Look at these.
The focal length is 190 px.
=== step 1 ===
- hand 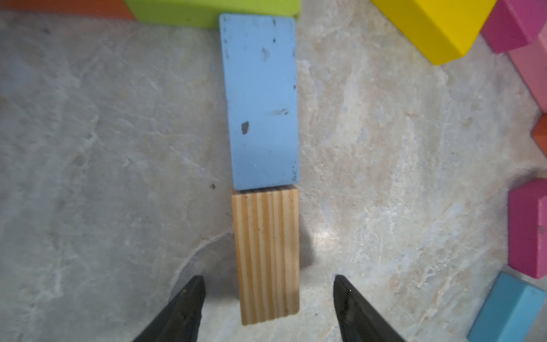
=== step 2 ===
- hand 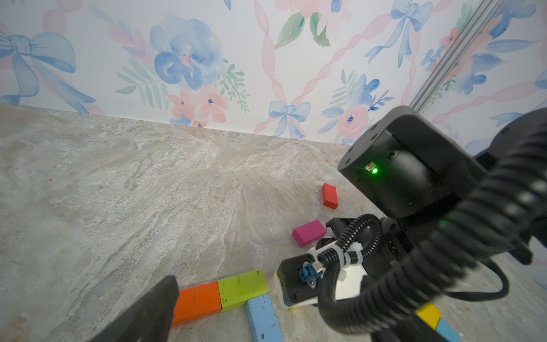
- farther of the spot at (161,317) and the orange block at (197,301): The orange block at (197,301)
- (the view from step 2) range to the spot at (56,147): 12.5 inches
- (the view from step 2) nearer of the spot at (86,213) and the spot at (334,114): The spot at (86,213)
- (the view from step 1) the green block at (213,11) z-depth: 2.6 inches
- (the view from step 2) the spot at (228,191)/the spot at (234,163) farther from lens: The spot at (234,163)
